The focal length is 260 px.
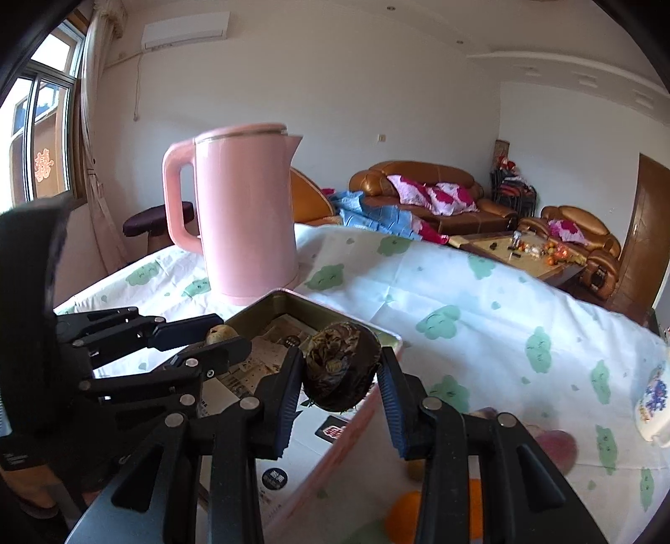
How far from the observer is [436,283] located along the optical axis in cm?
33.5

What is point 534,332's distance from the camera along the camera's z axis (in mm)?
265

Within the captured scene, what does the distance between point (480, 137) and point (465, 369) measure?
4.312 m

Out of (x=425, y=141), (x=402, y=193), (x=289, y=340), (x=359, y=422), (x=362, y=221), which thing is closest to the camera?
(x=359, y=422)

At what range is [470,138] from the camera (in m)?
3.003

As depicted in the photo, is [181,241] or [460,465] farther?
[181,241]

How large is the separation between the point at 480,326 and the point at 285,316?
0.800ft

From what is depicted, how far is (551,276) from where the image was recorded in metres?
1.185

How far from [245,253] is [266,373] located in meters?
0.153

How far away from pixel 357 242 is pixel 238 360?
288 mm

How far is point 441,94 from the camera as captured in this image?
249.2 cm

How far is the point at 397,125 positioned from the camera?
2504 mm

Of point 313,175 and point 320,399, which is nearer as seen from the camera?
point 320,399

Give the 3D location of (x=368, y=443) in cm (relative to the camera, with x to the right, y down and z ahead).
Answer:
(2.4, 12.3, 17.6)

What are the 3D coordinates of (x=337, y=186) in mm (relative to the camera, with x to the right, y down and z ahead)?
(-5, -1070, 2574)

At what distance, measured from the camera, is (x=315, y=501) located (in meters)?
0.132

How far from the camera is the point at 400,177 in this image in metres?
2.342

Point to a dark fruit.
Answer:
(341, 373)
